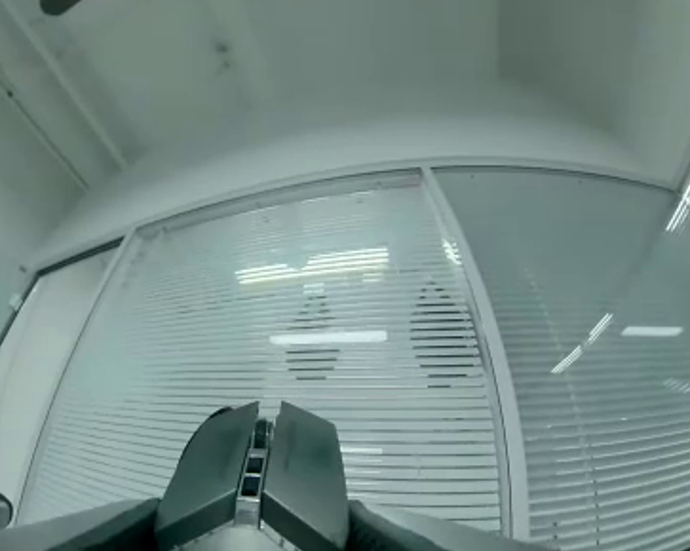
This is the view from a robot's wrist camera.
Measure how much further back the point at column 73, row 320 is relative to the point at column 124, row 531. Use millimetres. 907
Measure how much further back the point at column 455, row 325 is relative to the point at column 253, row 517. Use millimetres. 634
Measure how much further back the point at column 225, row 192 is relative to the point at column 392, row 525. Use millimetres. 1155
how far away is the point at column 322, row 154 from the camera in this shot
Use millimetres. 1320
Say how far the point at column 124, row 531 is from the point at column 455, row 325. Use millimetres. 734
